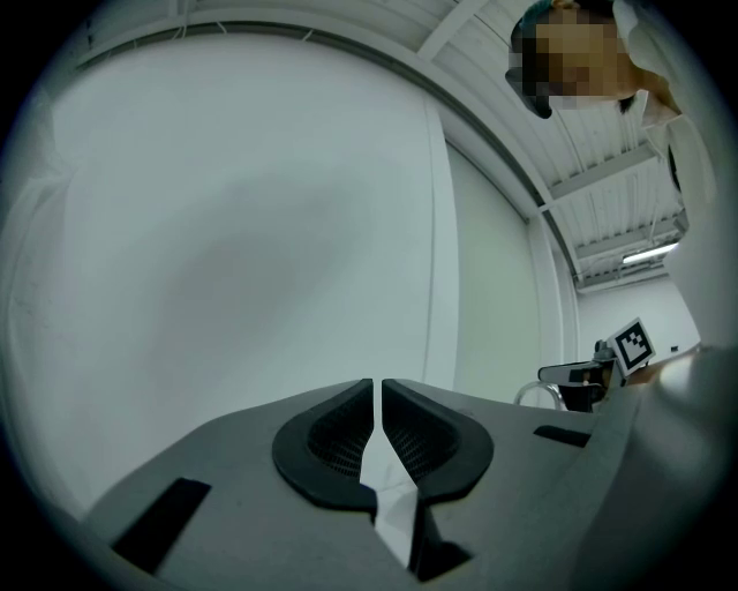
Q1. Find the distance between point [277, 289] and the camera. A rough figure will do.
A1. Close to 9 inches.

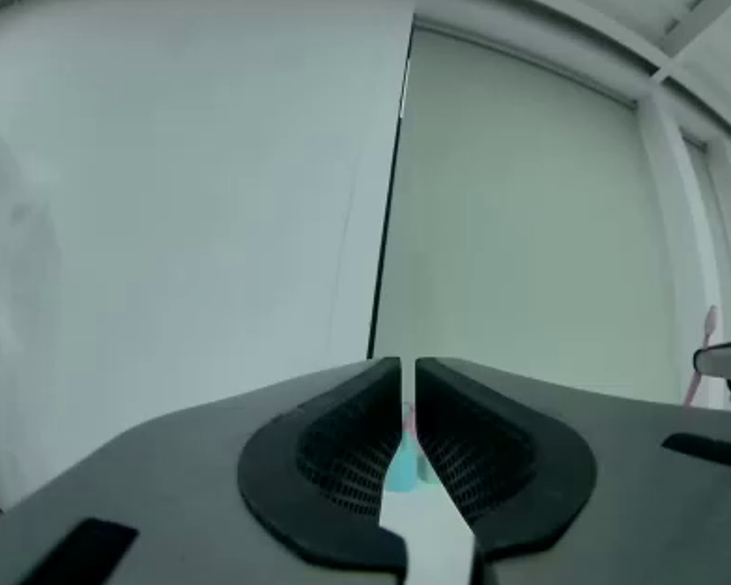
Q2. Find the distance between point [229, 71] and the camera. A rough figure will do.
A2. Close to 28 inches.

